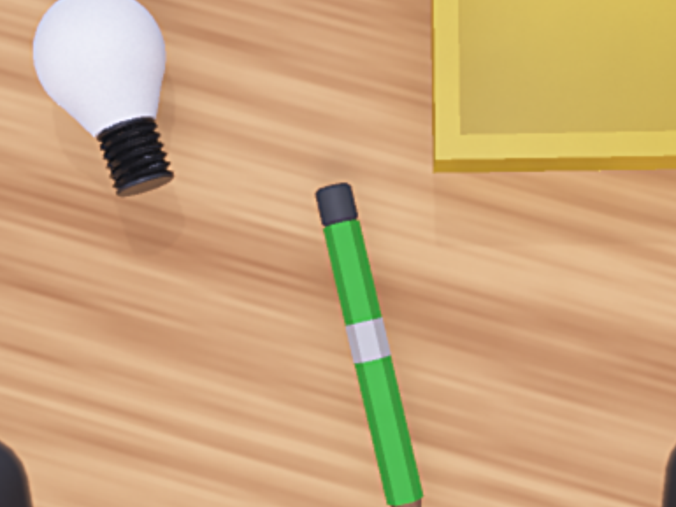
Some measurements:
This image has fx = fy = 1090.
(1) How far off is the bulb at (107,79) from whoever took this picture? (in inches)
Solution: 11.0 inches
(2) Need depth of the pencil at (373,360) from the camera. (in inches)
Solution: 11.6 inches
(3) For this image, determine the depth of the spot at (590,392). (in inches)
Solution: 11.8 inches
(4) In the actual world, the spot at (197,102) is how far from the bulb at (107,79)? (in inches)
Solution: 1.4 inches
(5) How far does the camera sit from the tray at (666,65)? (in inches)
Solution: 11.8 inches
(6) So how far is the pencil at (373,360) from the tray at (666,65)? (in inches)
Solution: 4.5 inches
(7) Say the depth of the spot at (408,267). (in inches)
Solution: 12.0 inches
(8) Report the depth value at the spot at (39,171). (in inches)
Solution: 12.3 inches
